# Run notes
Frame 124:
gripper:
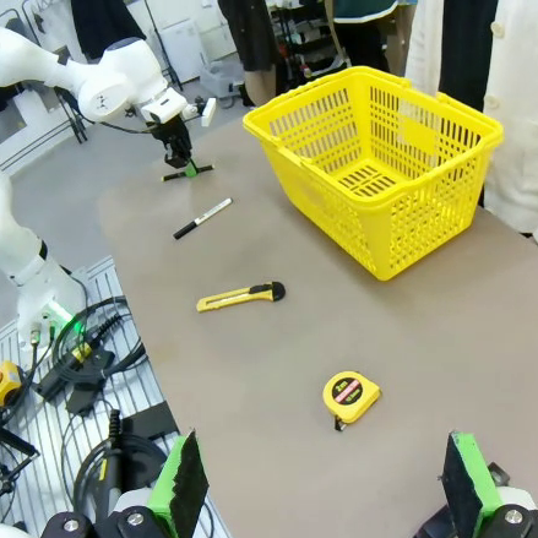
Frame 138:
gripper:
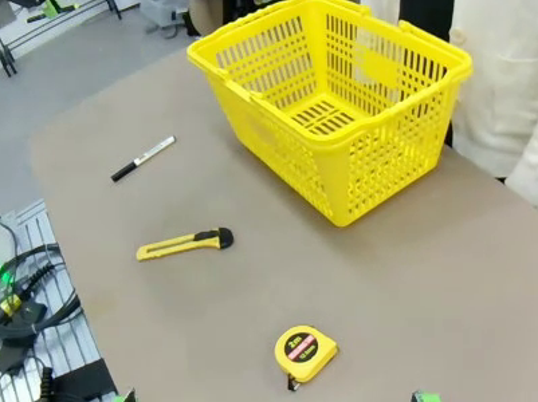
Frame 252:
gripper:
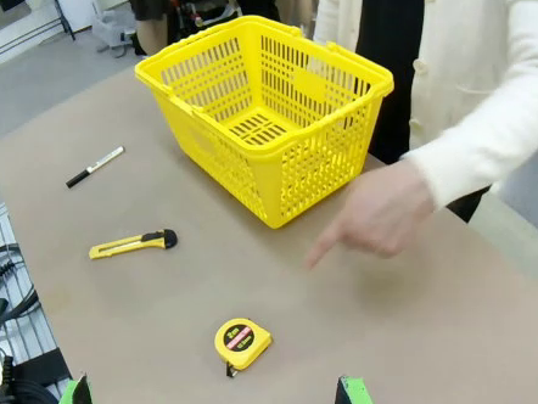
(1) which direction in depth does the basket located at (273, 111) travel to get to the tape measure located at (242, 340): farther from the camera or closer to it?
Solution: closer
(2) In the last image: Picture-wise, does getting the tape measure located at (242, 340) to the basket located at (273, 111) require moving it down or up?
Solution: up
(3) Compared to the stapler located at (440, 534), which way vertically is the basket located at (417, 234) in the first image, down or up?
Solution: up
